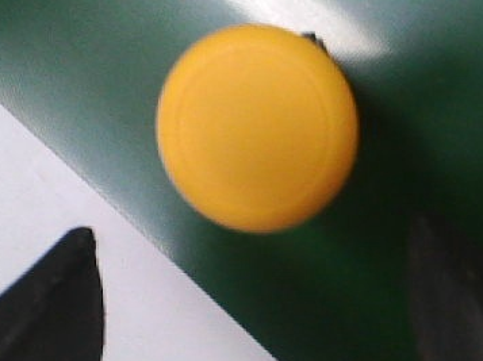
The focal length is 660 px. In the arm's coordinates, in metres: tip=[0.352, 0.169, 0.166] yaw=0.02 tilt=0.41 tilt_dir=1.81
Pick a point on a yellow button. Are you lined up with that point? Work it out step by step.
Yellow button: at (257, 119)
Going straight down, the gripper lands at: (288, 210)
Error right in the image ≈ 0.000 m
Error up in the image ≈ 0.027 m
Image right, in the arm's axes = (cos(yaw), sin(yaw)) = (cos(0.02), sin(0.02)) = (1.000, 0.020)
Image up, in the arm's axes = (-sin(yaw), cos(yaw)) = (-0.020, 1.000)
Move = error right × image right + error up × image up = 0.000 × (1.000, 0.020) + 0.027 × (-0.020, 1.000) = (-0.001, 0.027) m
New position = tip + move = (0.352, 0.169) + (-0.001, 0.027) = (0.351, 0.196) m
Distance to move = √((-0.001)² + 0.027²) = 0.027 m
Lined up (within 0.02 m)? 0.027 ≥ 0.02, so no
